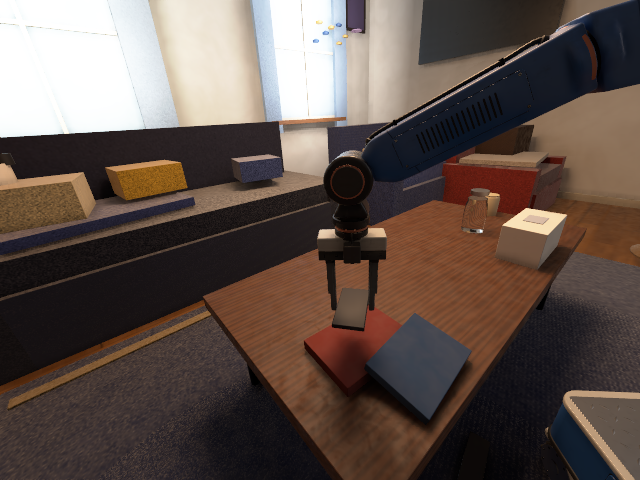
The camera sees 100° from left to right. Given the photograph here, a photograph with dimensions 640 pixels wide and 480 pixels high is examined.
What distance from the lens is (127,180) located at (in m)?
1.478

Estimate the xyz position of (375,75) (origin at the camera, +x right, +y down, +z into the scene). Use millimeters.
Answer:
(877, -2599, 4232)

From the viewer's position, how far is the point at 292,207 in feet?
6.055

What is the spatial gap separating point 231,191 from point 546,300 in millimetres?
1999

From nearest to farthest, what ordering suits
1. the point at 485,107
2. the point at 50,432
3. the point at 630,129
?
the point at 485,107 < the point at 50,432 < the point at 630,129

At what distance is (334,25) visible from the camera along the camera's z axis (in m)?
3.505

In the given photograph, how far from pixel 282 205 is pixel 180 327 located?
0.921 meters

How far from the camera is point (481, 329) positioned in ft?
2.215

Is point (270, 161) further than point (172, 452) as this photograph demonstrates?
Yes

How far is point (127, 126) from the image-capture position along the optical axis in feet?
8.214

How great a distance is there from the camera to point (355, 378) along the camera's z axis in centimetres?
53.7

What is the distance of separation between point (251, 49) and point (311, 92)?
0.896 m

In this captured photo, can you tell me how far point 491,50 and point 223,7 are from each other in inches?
116.26

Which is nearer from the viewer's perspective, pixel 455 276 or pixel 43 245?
pixel 455 276

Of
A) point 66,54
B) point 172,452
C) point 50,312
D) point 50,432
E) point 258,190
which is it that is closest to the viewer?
point 172,452

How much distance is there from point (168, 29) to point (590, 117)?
164.05 inches

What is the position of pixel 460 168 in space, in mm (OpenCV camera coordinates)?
(1342, -683, 2559)

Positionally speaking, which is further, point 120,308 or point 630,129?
point 630,129

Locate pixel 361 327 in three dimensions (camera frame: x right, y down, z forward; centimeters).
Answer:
(8.0, 16.9, 51.9)

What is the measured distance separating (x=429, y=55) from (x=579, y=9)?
4.655 feet

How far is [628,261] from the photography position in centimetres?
170.0

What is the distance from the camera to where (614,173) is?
260.2 centimetres

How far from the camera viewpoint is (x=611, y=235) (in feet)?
6.707
